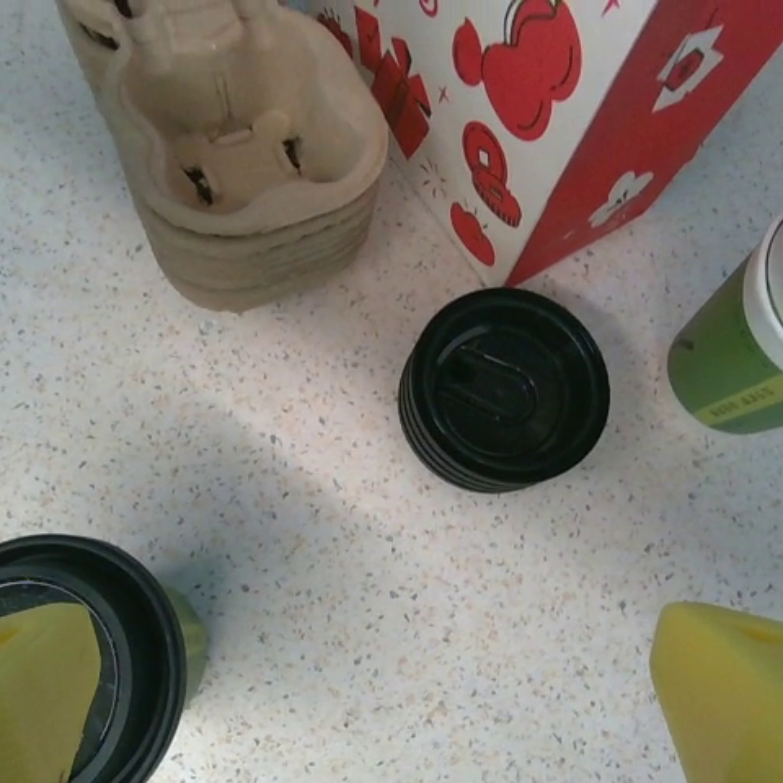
Measured from the gripper fingertips, where does the cup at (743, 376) sit? Use inches and the camera axes x right, y down, z forward, and give x, y, z. -> [6.2, -1.7, 6.8]
What translation, in inches, carries the fingertip point onto the black lid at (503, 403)? Express it along the camera axes: x right, y down, z forward. -> [2.5, -1.3, 7.9]
